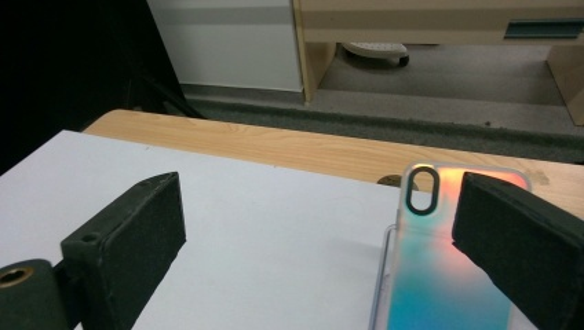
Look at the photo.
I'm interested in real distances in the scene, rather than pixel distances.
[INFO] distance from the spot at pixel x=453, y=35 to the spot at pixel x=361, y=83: 57.1 centimeters
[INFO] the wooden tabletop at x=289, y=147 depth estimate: 43.2 centimeters
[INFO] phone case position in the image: x=441, y=268
